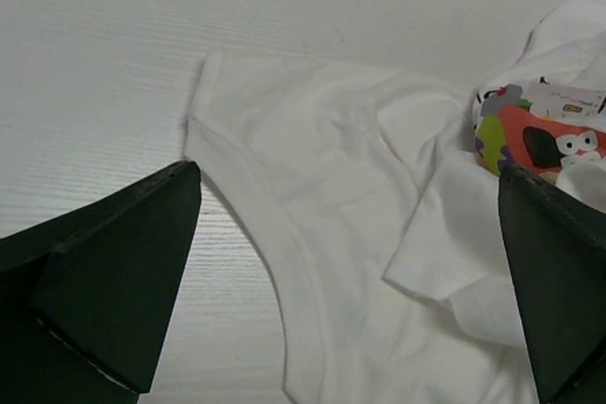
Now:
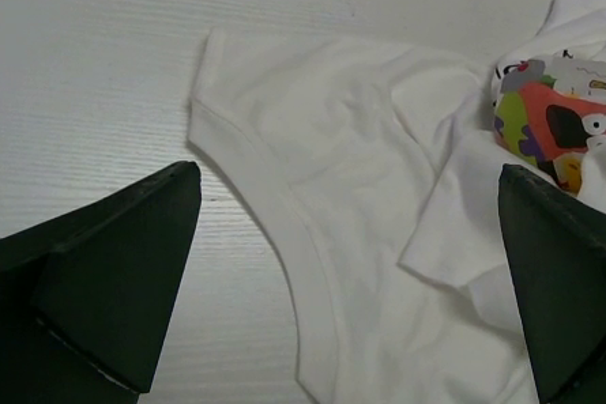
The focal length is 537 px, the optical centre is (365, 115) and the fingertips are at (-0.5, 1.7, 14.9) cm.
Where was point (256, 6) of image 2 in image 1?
[251, 31]
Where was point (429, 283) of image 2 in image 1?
[412, 296]
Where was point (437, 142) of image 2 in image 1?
[421, 162]
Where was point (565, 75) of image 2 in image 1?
[541, 99]
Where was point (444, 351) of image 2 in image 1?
[426, 362]
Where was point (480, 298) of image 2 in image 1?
[460, 311]
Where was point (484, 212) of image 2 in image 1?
[465, 228]
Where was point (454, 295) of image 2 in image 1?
[436, 308]
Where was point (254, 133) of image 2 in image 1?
[247, 150]
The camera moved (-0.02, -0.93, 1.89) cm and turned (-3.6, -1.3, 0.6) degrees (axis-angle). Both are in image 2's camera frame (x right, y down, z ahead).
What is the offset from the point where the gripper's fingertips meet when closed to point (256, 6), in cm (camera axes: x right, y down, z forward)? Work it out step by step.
Match in image 1: (251, 31)
Lens distortion: small
Without the rotation = (251, 31) rotated by (3.6, 1.3, -0.6) degrees = (261, -2)
Shift in y = -2 − 6 = -8 px, too small to triangulate
Depth by eye ≈ 36.6 cm
Right of the camera = (x − centre x) × depth / focal length = (256 − 365) × 36.6 / 537 = -7.4 cm
Down from the camera = (y − centre y) × depth / focal length = (6 − 115) × 36.6 / 537 = -7.4 cm
From the fingertips = (right, down, depth) − fingertips = (-7.4, -7.4, 36.6) − (-0.5, 1.7, 14.9) = (-6.9, -9.1, 21.7) cm
Between the fingers? no
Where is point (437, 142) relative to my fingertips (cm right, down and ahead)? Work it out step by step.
Match in image 1: (421, 162)
Lens distortion: small
Without the rotation = (421, 162) rotated by (3.6, 1.3, -0.6) degrees = (433, 128)
Shift in y = 128 − 142 = -14 px
Pixels from centre = 128 − 115 = 13 px
Depth = (focal length × move down − pixels from centre × move ahead) / shift = (537 × (-0.93) − 13 × 1.89) / (-14) = (-499.41 − 24.57) / (-14) = -523.98 / (-14) = 37.4 cm
Right of the camera = (x − centre x) × depth / focal length = (437 − 365) × 37.4 / 537 = 5.0 cm
Down from the camera = (y − centre y) × depth / focal length = (142 − 115) × 37.4 / 537 = 1.9 cm
From the fingertips = (right, down, depth) − fingertips = (5.0, 1.9, 37.4) − (-0.5, 1.7, 14.9) = (5.5, 0.2, 22.5) cm
Between the fingers? no
